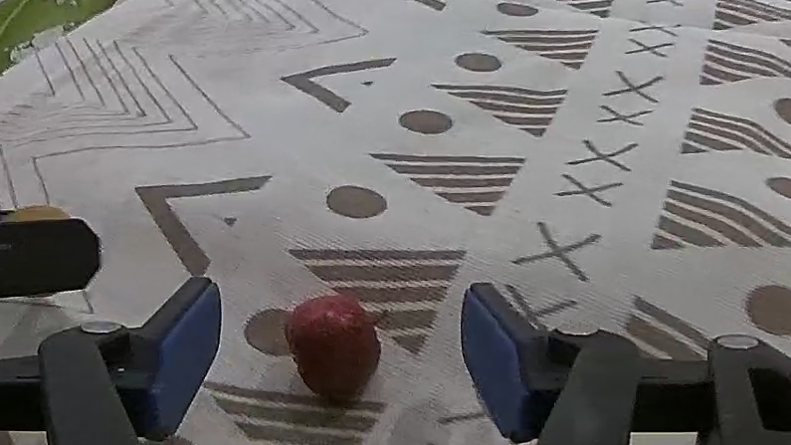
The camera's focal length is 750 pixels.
lens-to-small dark red fruit distance - 17 cm.
the small dark red fruit width (real) - 2 cm.
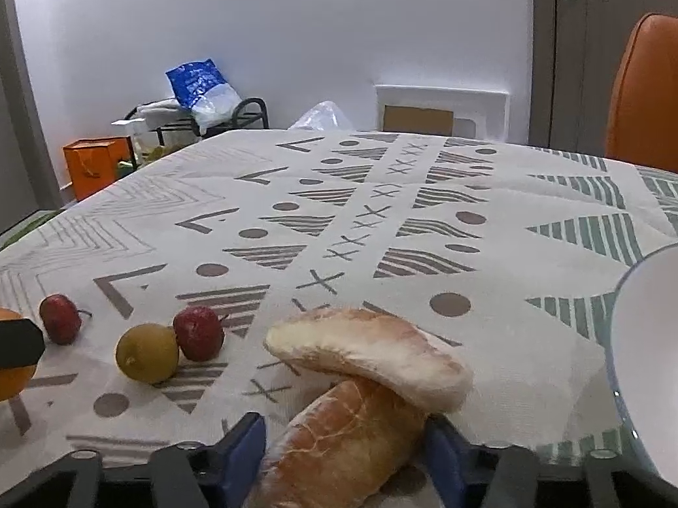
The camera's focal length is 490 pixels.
lens-to-green-brown fruit located at (145,351) distance - 19 cm.
the red fruit located at (200,333) width (real) - 2 cm.
